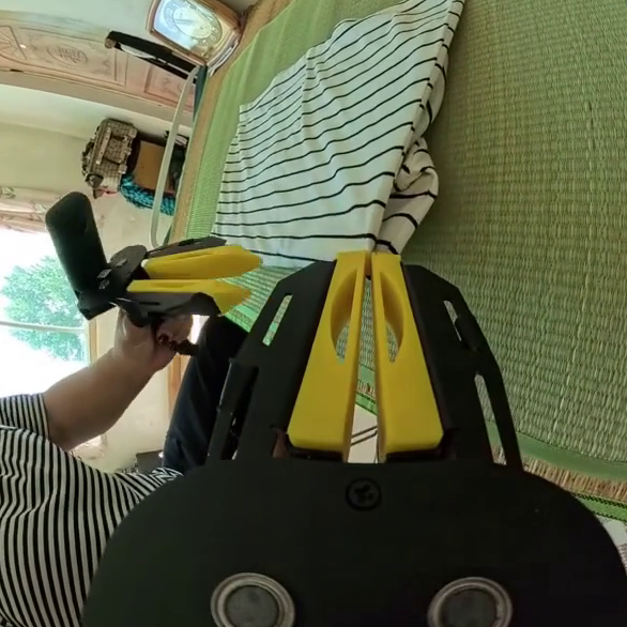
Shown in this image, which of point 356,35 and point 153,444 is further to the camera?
point 153,444

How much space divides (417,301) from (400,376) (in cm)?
2.8

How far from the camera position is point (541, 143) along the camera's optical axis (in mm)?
146

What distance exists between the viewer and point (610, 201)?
4.50 inches

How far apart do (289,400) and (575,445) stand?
0.621ft

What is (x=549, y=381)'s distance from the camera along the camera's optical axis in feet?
0.50

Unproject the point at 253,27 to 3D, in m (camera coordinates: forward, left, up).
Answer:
(0.665, 0.239, 0.878)

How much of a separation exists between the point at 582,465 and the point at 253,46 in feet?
3.40

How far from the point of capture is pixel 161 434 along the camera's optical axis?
11.840 ft

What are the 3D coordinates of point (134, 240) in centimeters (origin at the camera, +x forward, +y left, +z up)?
(282.7, 190.9, 68.7)

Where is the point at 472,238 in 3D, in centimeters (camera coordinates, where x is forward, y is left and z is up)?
(19.7, -11.8, 5.4)

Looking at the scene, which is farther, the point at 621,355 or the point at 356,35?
the point at 356,35

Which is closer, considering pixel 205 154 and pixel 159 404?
pixel 205 154

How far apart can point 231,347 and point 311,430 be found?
1.656ft

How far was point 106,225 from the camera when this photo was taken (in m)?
2.61

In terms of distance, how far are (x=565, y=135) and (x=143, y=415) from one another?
167.19 inches

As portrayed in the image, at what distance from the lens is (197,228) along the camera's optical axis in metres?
0.83

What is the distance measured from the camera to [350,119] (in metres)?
0.28

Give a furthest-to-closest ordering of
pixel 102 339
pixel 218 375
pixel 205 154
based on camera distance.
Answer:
pixel 102 339 > pixel 205 154 > pixel 218 375

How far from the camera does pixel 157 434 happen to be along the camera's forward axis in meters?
3.58

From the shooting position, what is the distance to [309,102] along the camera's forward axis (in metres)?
0.36

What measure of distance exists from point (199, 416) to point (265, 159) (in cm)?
45.6

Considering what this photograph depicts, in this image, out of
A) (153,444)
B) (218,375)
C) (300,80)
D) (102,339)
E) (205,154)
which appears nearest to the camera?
(300,80)
